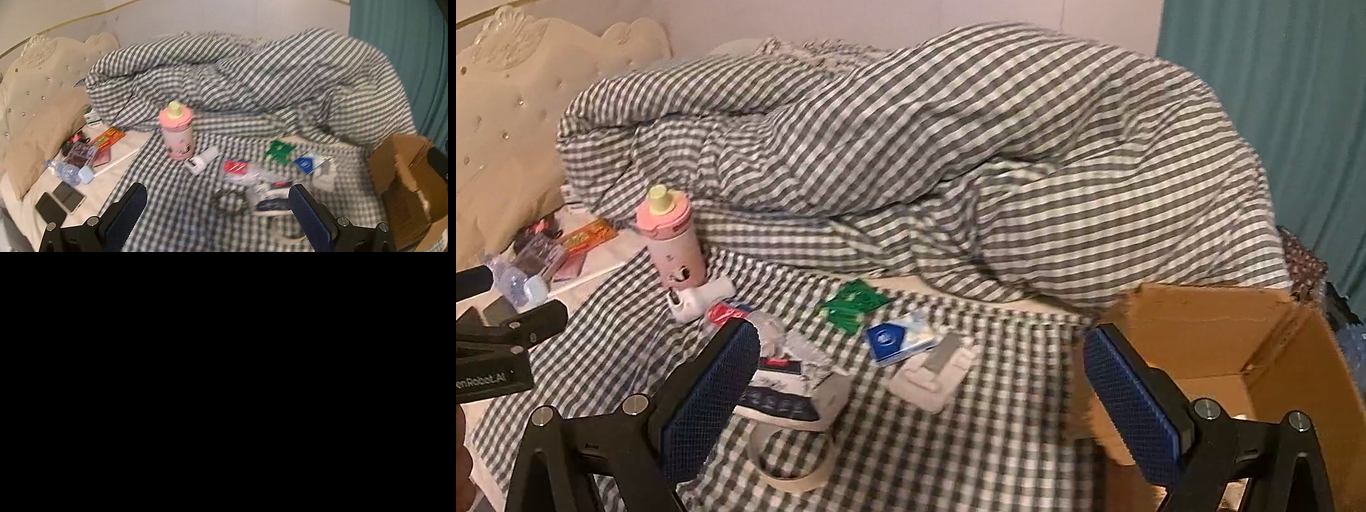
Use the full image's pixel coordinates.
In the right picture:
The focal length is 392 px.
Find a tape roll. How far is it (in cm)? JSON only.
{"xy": [791, 460], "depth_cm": 30.4}
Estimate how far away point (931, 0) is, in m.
1.137
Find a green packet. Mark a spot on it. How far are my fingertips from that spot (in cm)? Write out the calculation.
Where the fingertips would meet: pixel (927, 316), depth ≈ 12.9 cm
Green packet: pixel (855, 301), depth ≈ 48.4 cm
Forward = object depth - fingertip depth = 48.4 - 12.9 = 35.5 cm
Right of the fingertips ≈ -8.9 cm
Down from the fingertips ≈ 8.1 cm
Total distance = √(forward² + right² + down²) = √(35.5² + (-8.9)² + 8.1²) = 37.5 cm
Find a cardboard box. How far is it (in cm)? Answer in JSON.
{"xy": [1240, 355], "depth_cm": 33.0}
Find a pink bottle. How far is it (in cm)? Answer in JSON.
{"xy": [670, 238], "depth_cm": 44.4}
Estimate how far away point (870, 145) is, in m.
0.445
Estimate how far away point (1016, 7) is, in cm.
109.1
